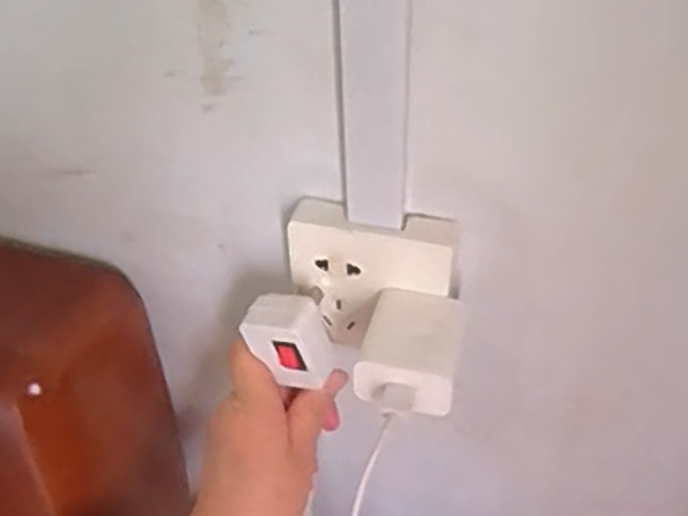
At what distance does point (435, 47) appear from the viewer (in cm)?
35.3

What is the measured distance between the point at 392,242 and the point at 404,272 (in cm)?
1.7

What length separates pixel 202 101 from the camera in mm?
408

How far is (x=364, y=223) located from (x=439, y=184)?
0.140ft

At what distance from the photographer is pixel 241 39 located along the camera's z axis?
1.247 ft

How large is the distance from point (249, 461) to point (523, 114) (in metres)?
0.212

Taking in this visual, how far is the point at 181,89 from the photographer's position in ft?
1.337

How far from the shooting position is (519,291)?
16.70 inches

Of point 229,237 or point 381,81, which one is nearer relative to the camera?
point 381,81

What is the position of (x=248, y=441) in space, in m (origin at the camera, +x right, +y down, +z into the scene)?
(-0.049, 0.094, 0.404)

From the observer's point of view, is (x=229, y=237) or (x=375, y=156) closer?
(x=375, y=156)

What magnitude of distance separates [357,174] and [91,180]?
0.566ft

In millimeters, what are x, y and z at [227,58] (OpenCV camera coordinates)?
(-55, -93, 390)

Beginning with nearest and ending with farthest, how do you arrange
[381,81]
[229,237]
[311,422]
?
[381,81] < [311,422] < [229,237]

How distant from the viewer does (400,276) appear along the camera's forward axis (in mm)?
414

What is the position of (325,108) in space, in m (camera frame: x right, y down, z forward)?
(-0.009, -0.069, 0.389)

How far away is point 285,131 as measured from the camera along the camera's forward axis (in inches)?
16.02

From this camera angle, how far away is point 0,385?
0.446 m

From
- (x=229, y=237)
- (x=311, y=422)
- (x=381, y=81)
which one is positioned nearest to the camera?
(x=381, y=81)

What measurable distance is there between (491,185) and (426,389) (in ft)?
0.334

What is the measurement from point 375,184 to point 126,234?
0.182 metres

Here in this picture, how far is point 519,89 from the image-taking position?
0.361 metres
